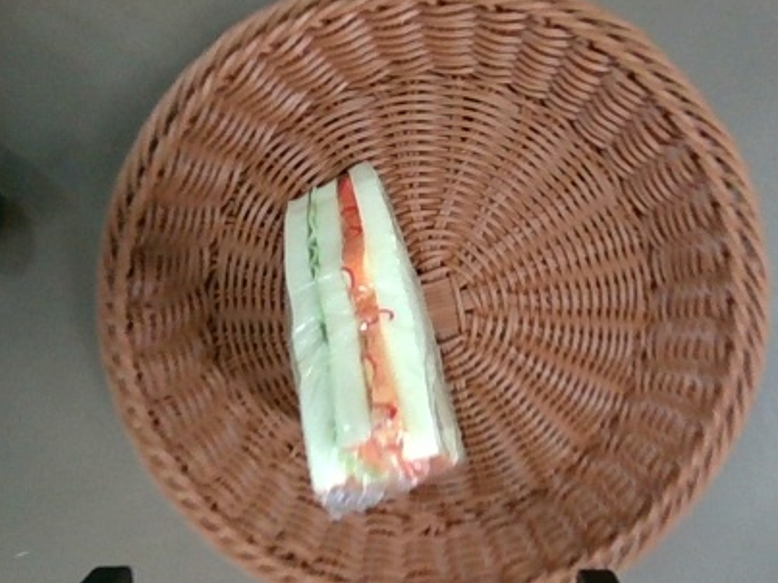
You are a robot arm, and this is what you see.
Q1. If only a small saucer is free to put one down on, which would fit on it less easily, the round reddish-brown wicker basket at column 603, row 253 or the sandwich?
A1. the round reddish-brown wicker basket

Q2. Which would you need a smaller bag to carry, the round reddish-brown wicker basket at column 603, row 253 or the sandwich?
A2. the sandwich

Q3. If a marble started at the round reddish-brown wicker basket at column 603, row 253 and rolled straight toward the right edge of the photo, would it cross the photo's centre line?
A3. no

